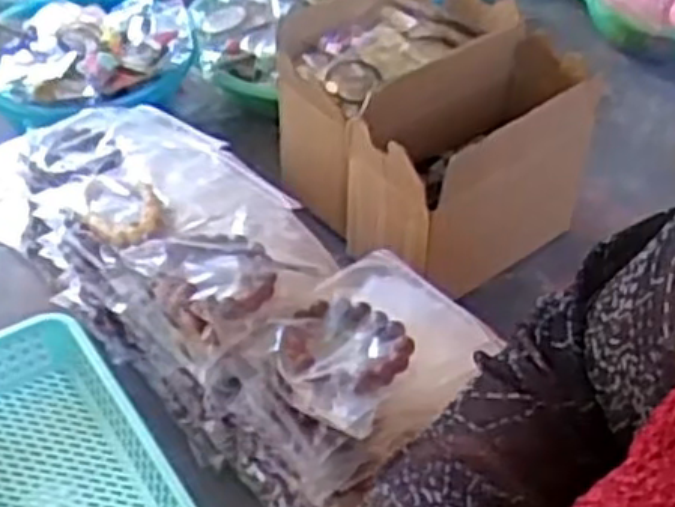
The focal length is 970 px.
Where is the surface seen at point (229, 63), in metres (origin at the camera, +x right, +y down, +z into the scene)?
(-0.112, -0.197, 1.011)

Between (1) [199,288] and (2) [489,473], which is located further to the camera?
(1) [199,288]

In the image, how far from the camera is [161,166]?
2.655 feet

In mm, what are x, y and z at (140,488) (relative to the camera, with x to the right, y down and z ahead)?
(-145, 174, 728)

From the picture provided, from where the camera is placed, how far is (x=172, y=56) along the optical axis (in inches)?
39.54

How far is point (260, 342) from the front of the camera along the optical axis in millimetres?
661

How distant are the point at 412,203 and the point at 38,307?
0.344 m

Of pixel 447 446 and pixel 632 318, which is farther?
pixel 447 446

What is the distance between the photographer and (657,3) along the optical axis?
110.7 centimetres

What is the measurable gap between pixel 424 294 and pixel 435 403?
0.301ft

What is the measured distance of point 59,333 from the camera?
80.2cm

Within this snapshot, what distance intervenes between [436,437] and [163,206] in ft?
1.297

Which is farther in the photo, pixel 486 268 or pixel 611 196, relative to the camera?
pixel 611 196

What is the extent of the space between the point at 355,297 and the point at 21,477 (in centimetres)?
28.6

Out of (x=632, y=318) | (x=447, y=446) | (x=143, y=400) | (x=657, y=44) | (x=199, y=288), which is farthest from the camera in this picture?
(x=657, y=44)

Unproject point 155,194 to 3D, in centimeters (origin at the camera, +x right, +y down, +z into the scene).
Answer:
(-13.8, -4.5, 74.6)

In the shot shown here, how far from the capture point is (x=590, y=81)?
0.799 metres

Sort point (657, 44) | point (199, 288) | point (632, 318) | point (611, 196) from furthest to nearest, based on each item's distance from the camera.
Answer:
point (657, 44), point (611, 196), point (199, 288), point (632, 318)

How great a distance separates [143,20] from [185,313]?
46.9cm

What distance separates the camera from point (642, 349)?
342 mm

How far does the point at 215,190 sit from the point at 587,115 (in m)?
0.324

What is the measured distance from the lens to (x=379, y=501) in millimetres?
387

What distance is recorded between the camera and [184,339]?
2.280 ft
